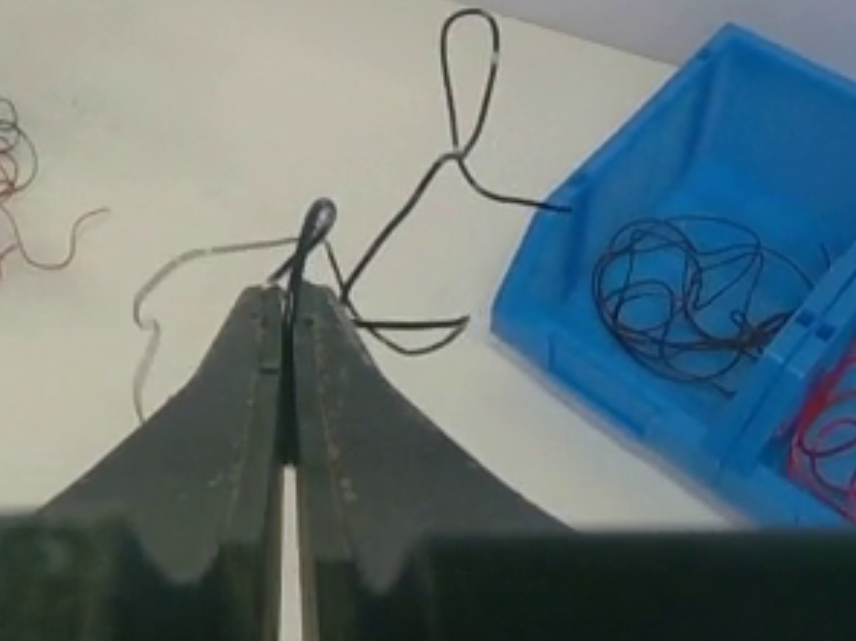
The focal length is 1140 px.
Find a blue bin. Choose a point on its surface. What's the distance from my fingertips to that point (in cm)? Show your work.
Where the fingertips would meet: pixel (286, 306), depth ≈ 14.9 cm
Blue bin: pixel (761, 140), depth ≈ 73.6 cm
Forward = object depth - fingertip depth = 73.6 - 14.9 = 58.7 cm
Right of the fingertips ≈ 30.5 cm
Down from the fingertips ≈ -3.9 cm
Total distance = √(forward² + right² + down²) = √(58.7² + 30.5² + (-3.9)²) = 66.3 cm
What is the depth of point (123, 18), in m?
0.931
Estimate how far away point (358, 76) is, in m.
0.865
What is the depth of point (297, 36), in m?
0.900
